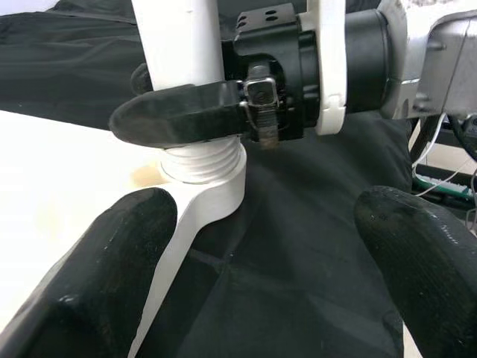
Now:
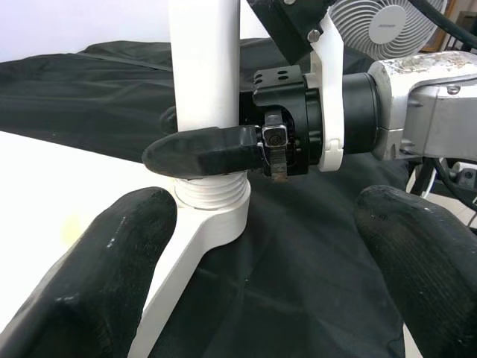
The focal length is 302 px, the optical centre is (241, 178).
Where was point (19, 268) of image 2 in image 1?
out of view
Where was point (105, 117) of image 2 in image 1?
[77, 82]
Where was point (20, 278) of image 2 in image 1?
out of view
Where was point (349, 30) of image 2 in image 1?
out of view
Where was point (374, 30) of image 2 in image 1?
out of view
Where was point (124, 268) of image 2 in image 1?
on the gripper
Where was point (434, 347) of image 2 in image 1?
on the gripper
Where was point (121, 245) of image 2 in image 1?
on the gripper
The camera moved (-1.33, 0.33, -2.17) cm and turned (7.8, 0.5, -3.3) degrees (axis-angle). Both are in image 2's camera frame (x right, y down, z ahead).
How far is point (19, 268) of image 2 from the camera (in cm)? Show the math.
Match in image 1: out of view, so can't triangulate
Depth by eye ~ 16.7 cm
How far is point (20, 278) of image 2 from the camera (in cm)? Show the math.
Match in image 1: out of view, so can't triangulate
Depth by eye ~ 16.2 cm
